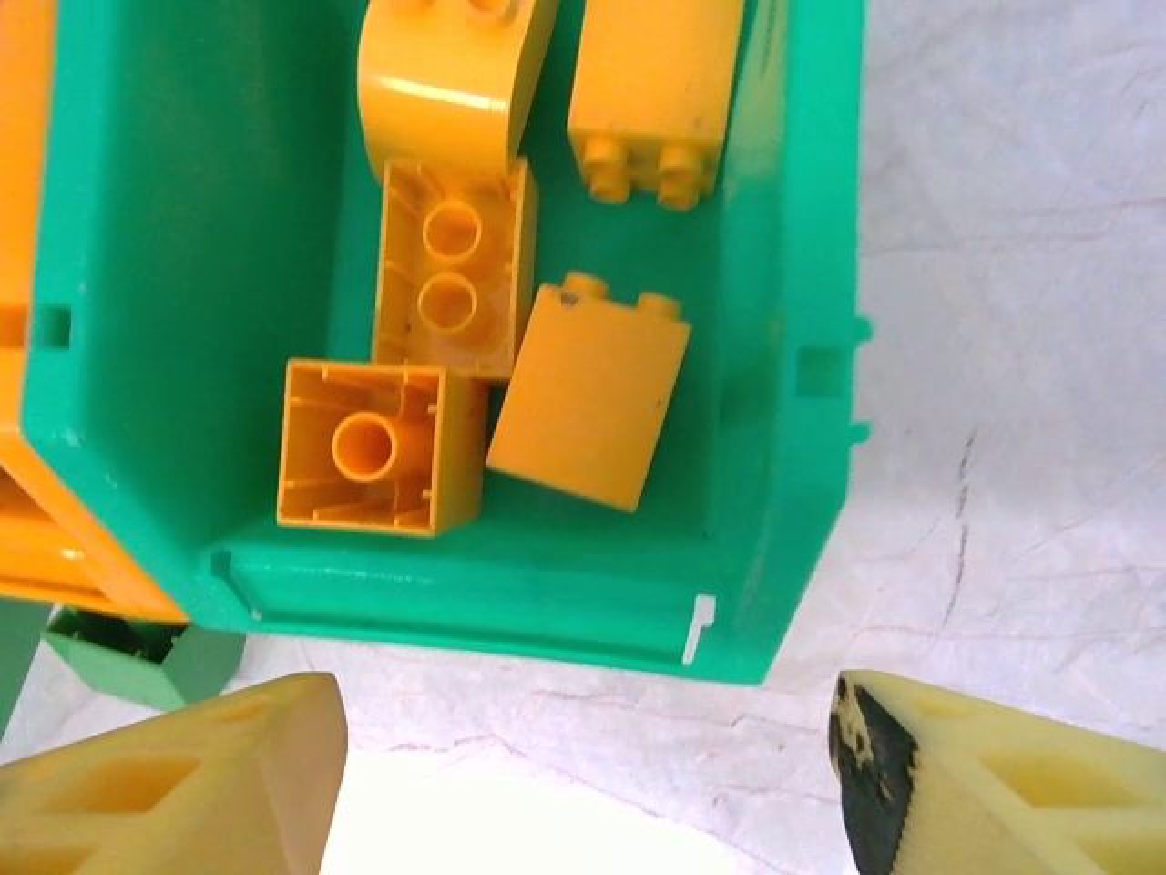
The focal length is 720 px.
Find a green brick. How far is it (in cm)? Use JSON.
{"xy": [159, 666], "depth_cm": 15.7}
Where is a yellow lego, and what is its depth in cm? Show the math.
Location: (589, 392)
Opposite edges: (560, 488), (616, 305)
Size in the image = √((616 - 560)² + (488 - 305)²) = 191 px
True size ≈ 3.8 cm
Distance from the camera = focal length × true size / size in the image = 720 × 3.8 / 191 = 14.3 cm
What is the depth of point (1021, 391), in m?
0.16
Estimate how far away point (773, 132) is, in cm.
10.6
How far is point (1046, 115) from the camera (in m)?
0.17
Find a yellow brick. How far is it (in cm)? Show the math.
Location: (447, 68)
Opposite edges: (357, 89), (534, 89)
Size in the image = 534 - 357 = 177 px
True size ≈ 3.6 cm
Distance from the camera = focal length × true size / size in the image = 720 × 3.6 / 177 = 14.6 cm
